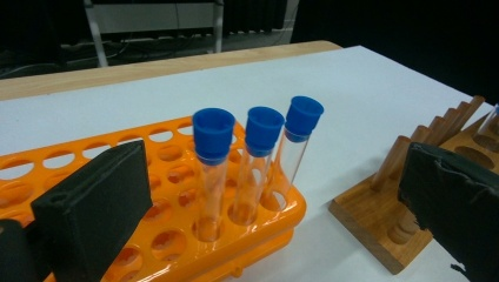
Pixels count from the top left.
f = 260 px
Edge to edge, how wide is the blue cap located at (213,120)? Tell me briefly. 1.3 cm, roughly.
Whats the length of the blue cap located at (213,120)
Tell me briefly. Approximately 2.2 cm.
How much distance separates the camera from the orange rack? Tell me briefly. 13.2 cm, roughly.
